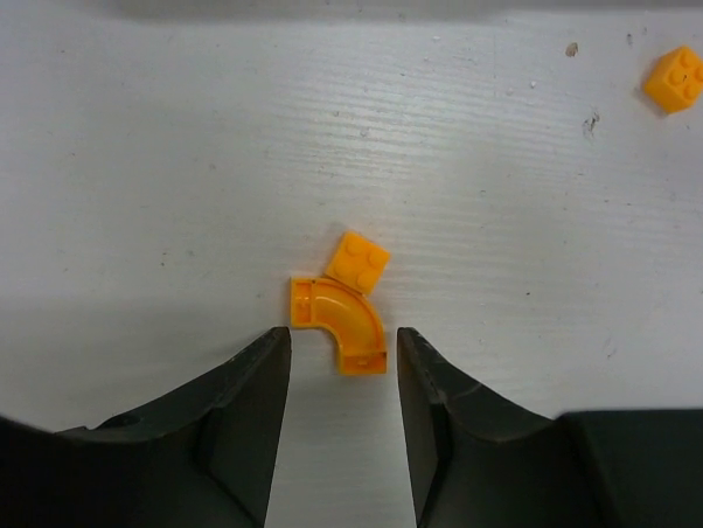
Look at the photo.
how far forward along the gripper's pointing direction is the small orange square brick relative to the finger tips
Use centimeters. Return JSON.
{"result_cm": 2.0}
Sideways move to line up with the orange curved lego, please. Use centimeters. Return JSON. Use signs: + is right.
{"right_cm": -0.4}
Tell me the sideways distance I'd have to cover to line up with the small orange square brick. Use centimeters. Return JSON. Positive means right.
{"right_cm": 0.3}
